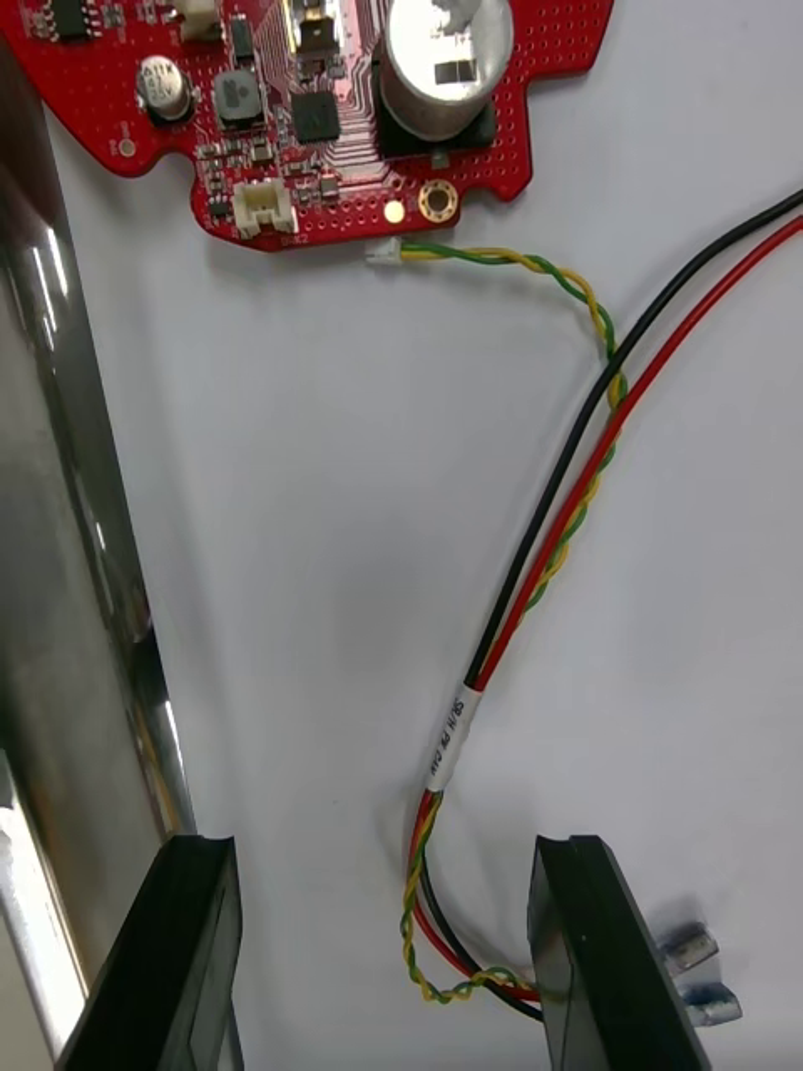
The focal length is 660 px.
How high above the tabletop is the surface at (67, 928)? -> It's 30 mm up.
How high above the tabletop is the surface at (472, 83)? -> It's 22 mm up.
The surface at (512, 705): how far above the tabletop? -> It's 0 mm up.
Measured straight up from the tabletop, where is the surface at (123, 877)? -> Its height is 17 mm.
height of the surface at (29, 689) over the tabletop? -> It's 24 mm up.
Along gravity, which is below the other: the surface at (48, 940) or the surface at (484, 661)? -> The surface at (484, 661) is lower.
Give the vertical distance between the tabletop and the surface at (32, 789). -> It's 28 mm up.
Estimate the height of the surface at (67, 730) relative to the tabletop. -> Its height is 20 mm.
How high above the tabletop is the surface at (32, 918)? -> It's 31 mm up.
